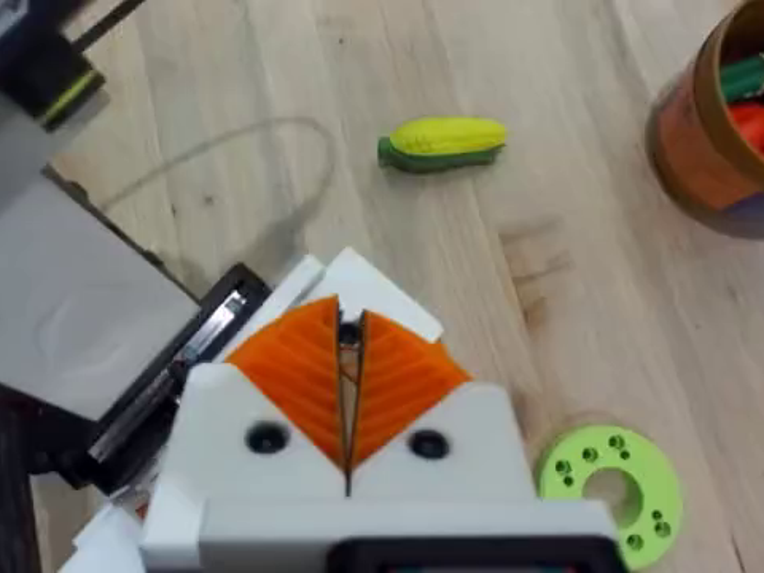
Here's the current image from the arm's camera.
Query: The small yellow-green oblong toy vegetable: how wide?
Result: About 1.4 inches.
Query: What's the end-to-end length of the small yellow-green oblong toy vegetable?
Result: About 3.5 inches.
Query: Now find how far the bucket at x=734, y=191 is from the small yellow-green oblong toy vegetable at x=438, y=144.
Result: About 7.3 inches.
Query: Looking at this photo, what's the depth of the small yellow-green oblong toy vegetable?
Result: About 16.0 inches.
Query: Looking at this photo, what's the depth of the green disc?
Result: About 14.8 inches.
